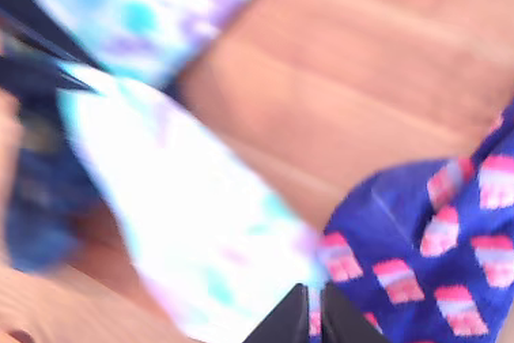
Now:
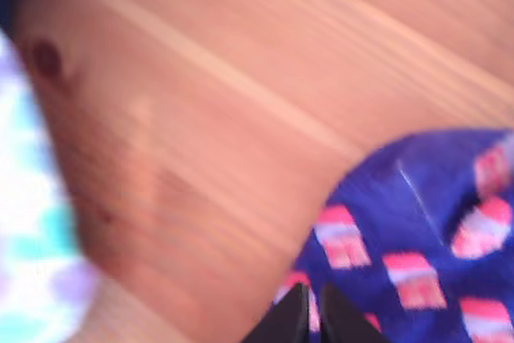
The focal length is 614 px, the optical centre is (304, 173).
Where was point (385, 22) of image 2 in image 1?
[352, 95]
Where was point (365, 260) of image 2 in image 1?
[358, 272]
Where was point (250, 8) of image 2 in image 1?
[250, 97]
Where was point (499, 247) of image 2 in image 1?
[455, 244]
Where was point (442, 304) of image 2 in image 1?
[421, 296]
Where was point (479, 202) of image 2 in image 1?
[435, 212]
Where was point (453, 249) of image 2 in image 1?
[421, 251]
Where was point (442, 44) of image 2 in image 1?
[396, 105]
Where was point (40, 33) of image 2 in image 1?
hidden
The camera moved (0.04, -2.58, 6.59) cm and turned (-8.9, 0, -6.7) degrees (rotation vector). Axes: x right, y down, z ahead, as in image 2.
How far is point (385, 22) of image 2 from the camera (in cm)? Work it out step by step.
In image 1: (352, 95)
Lens distortion: small
Corrected for the turn = (352, 95) rotated by (8.9, 0, 6.7) degrees = (368, 2)
Parallax in y = 2 - 22 = -20 px
Pixels from centre = 2 - 173 = -171 px
Depth = (focal length * move down - pixels from centre * move ahead) / parallax = (614 * (-2.58) - (-171) * 6.59) / (-20) = (-1584.12 - (-1126.89)) / (-20) = -457.23 / (-20) = 22.9 cm
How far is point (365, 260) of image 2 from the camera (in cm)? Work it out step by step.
In image 1: (358, 272)
Lens distortion: small
Corrected for the turn = (358, 272) rotated by (8.9, 0, 6.7) degrees = (351, 182)
Parallax in y = 182 - 260 = -78 px
Pixels from centre = 182 - 173 = 9 px
Depth = (focal length * move down - pixels from centre * move ahead) / parallax = (614 * (-2.58) - 9 * 6.59) / (-78) = (-1584.12 - 59.31) / (-78) = -1643.43 / (-78) = 21.1 cm
